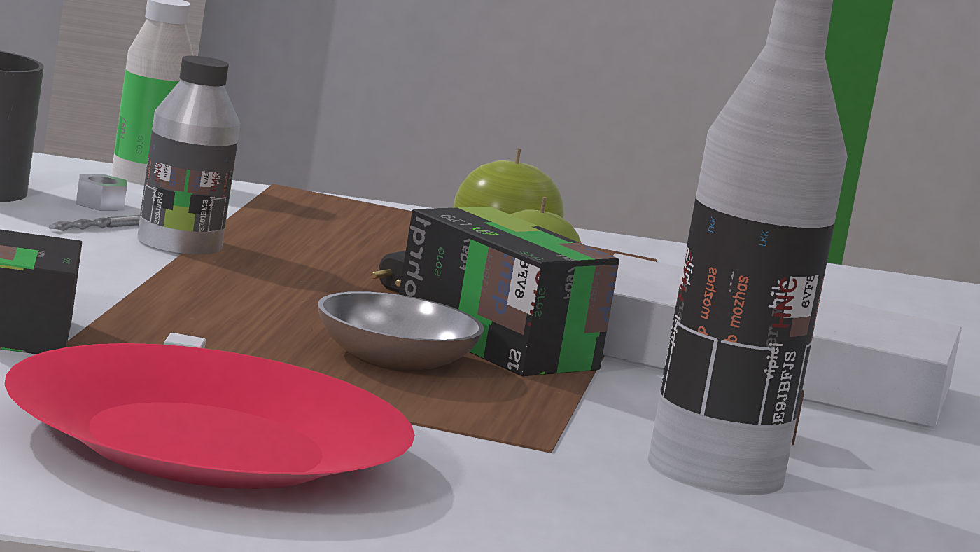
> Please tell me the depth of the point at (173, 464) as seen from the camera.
Around 5 feet.
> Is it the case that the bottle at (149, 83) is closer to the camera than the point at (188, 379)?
No.
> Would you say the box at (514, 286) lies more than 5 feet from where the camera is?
Yes.
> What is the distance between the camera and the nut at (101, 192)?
Around 7 feet.
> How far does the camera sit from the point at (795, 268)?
Around 5 feet.
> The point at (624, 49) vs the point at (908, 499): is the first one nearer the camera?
No.
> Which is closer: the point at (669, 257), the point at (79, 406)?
The point at (79, 406).
